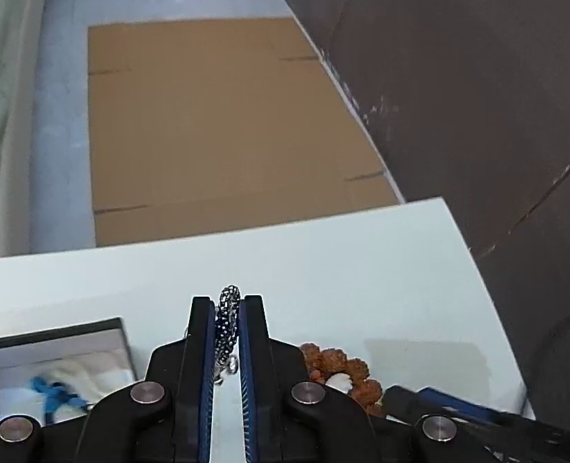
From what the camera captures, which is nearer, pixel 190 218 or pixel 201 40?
pixel 190 218

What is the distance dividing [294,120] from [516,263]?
2.076ft

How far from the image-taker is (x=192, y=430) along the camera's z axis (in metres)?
0.071

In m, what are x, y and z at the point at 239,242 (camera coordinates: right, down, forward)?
(-0.035, 0.008, 0.330)

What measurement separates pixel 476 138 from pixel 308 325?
0.610 m

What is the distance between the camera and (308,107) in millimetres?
1090

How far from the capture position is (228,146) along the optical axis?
96.0 centimetres

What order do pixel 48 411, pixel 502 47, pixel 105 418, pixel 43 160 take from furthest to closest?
1. pixel 43 160
2. pixel 502 47
3. pixel 48 411
4. pixel 105 418

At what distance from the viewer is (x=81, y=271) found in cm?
28.5

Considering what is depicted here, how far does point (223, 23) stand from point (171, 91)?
0.373m

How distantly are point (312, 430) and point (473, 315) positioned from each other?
0.312m

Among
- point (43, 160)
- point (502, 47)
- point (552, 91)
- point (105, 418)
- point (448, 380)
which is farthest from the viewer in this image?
point (43, 160)

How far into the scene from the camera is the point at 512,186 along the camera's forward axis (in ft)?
2.258

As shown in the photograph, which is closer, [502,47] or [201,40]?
[502,47]

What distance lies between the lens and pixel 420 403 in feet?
0.725

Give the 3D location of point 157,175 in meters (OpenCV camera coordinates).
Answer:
(-0.271, -0.118, 0.875)

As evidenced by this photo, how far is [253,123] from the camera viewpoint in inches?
39.96

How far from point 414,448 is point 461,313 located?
304 mm

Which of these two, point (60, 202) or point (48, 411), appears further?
point (60, 202)

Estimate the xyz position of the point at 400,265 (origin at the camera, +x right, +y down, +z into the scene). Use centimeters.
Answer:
(9.8, 2.9, 35.3)

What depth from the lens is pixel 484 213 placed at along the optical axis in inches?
30.00

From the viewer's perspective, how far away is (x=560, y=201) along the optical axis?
0.592m

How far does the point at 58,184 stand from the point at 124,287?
0.646 m
